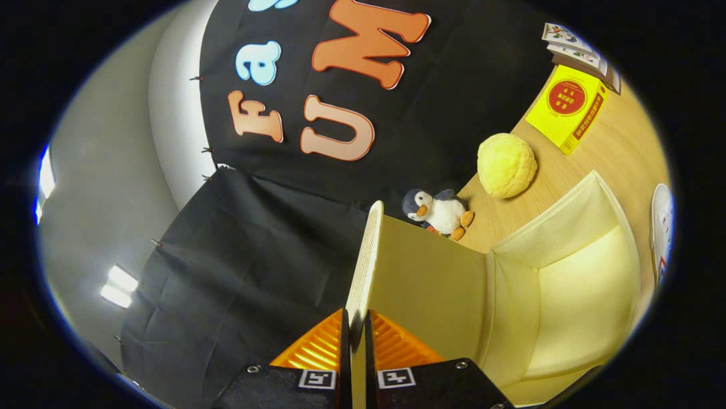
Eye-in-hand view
how far away is point (394, 361) from the camera in this shot
No need to be exact.
Answer: Approximately 7cm.
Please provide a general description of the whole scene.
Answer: A gripper with orange fingers is positioned at the wall of an open, pale yellow container on a wooden surface. Soft toys and a yellow item with a red circle lie beyond the container. A black cloth backdrop decorated with large orange and blue letters hangs behind them.
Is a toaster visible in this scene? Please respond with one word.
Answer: No
What's the range from the camera to the small penguin plush at (441, 212)? No need to be exact.
Answer: Approximately 64cm.
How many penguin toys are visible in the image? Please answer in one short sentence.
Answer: There is one penguin toy visible.
What's the as-the-crow-flies distance from the yellow round plush at (507, 166) to the small penguin plush at (441, 212)? No need to be exact.
Answer: Approximately 28cm.
How far off is the yellow round plush at (507, 166) from whoever took this picture? No need to be exact.
Answer: Approximately 39cm.
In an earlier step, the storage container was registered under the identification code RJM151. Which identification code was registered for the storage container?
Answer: The code RJM151
